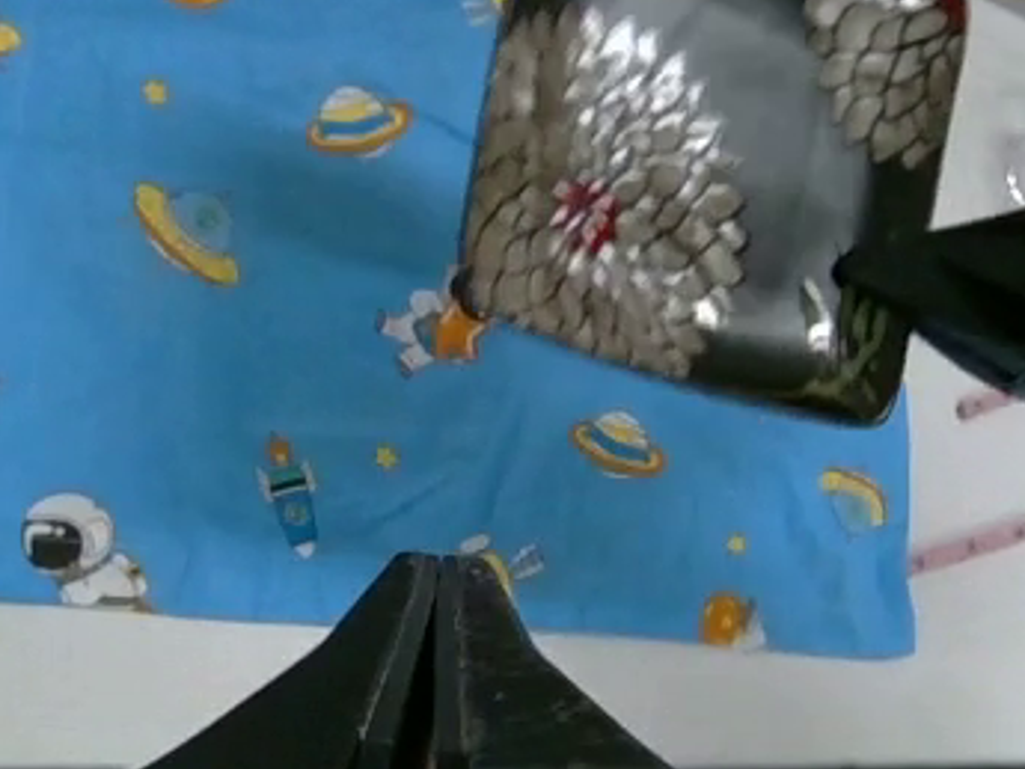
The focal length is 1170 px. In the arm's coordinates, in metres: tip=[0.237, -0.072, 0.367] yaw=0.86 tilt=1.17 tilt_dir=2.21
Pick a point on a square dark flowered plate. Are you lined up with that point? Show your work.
Square dark flowered plate: pixel (726, 66)
Spot straight below the gripper: (54, 669)
Gap right in the picture ≈ 0.189 m
Gap up in the picture ≈ 0.210 m
Picture right, in the arm's axes = (cos(yaw), sin(yaw)) = (cos(0.86), sin(0.86)) = (0.652, 0.758)
Picture up, in the arm's axes = (-sin(yaw), cos(yaw)) = (-0.758, 0.652)
Move = gap right × picture right + gap up × picture up = 0.189 × (0.652, 0.758) + 0.210 × (-0.758, 0.652) = (-0.036, 0.280) m
Goal = tip + move = (0.237, -0.072) + (-0.036, 0.280) = (0.201, 0.208) m
Length of the move = √((-0.036)² + 0.280²) = 0.282 m
Lined up (within 0.02 m)? 0.282 ≥ 0.02, so no
